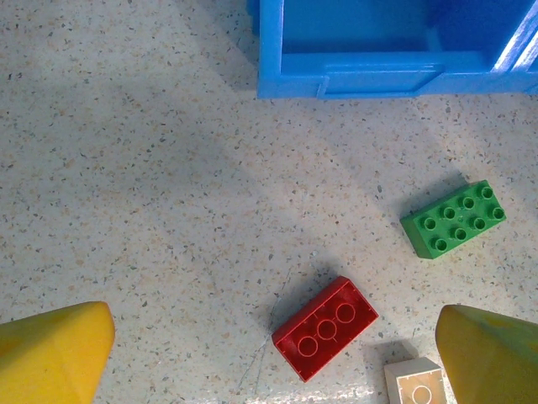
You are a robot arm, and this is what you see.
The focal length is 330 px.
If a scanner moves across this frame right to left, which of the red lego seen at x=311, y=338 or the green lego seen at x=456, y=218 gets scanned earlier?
The green lego
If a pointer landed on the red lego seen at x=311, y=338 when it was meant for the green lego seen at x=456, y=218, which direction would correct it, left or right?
Right
